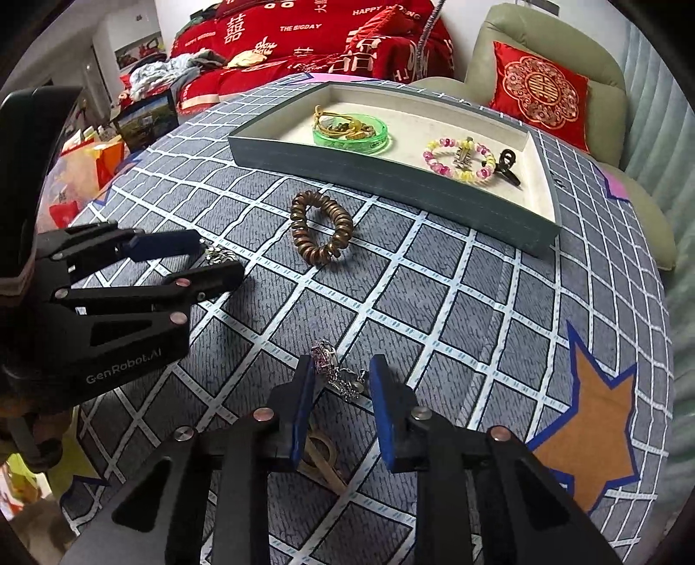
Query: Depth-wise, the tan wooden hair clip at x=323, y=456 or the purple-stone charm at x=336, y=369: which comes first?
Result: the tan wooden hair clip
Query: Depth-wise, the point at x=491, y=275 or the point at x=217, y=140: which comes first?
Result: the point at x=491, y=275
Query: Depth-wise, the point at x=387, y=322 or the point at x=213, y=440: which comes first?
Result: the point at x=213, y=440
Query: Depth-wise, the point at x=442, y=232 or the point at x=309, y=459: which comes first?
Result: the point at x=309, y=459
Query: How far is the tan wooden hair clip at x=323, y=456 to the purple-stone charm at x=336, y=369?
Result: 4.4 cm
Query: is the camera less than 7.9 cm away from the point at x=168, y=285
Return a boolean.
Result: false
